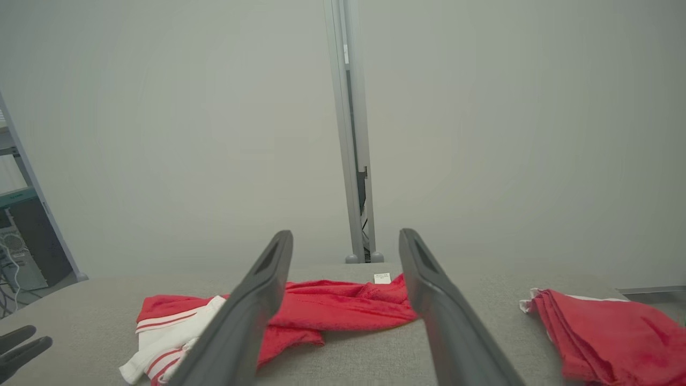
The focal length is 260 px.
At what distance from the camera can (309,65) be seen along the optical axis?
0.634 meters

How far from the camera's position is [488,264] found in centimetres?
44.6

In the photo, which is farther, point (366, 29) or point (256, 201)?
point (256, 201)

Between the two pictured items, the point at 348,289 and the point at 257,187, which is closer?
the point at 348,289

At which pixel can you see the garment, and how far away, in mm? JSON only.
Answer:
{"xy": [332, 305], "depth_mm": 325}

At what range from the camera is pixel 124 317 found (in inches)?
15.53

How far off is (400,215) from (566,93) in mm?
479

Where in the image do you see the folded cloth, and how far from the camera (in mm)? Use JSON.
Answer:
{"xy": [601, 326], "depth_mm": 239}

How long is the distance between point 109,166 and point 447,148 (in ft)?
3.071

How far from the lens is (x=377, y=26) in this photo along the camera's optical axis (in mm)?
597

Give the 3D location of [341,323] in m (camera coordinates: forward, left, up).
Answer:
(0.301, 0.002, -0.126)

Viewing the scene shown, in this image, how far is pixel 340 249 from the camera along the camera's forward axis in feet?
2.577

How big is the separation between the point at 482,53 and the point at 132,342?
83.1 centimetres

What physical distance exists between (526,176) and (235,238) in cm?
81.5

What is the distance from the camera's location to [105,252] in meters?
0.846

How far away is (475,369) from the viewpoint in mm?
55

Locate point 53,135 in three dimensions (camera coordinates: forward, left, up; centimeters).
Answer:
(72.5, 82.7, 22.3)

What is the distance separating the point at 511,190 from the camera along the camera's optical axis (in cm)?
68.2

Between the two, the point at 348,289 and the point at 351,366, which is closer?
the point at 351,366
